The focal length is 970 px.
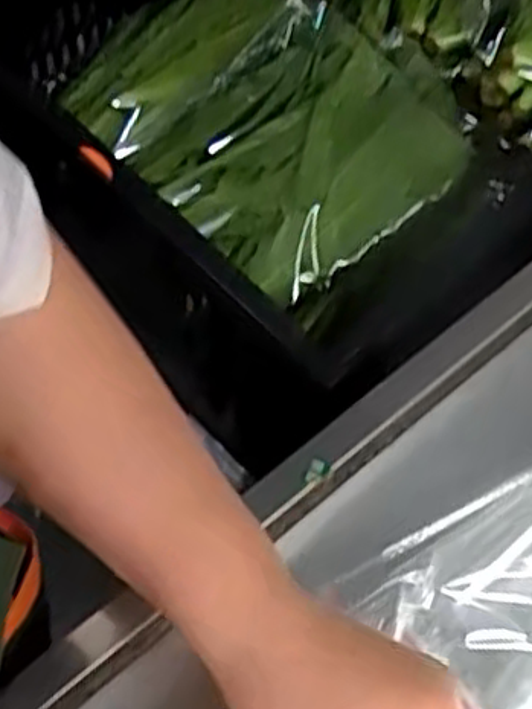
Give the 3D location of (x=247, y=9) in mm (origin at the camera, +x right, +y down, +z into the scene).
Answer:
(-14, -254, 730)

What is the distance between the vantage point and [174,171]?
2.237 feet

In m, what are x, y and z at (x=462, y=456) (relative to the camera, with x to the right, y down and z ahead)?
(0.105, 0.055, 0.519)

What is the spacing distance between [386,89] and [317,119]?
54 millimetres

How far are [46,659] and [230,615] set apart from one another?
23.5cm

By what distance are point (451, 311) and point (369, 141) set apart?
0.557ft

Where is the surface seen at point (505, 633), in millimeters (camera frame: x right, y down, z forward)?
(111, 130, 447)

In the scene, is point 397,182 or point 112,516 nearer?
point 112,516

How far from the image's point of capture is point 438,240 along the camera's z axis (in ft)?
2.17

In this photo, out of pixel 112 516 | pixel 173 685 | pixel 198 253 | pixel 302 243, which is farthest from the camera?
pixel 302 243

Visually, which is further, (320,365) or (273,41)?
(273,41)

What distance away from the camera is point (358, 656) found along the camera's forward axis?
0.33 m

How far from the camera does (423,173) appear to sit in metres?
0.67

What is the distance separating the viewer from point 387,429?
0.52m

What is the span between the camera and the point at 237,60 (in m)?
0.69

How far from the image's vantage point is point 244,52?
2.257 feet

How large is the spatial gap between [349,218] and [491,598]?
29.7 cm

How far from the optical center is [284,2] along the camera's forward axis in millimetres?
723

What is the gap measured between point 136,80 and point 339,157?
0.600ft

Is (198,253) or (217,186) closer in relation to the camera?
(198,253)

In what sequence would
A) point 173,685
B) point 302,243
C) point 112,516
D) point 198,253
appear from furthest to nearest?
point 302,243, point 198,253, point 173,685, point 112,516

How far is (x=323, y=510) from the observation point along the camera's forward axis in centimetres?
49.9

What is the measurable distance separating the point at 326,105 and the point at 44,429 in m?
0.39
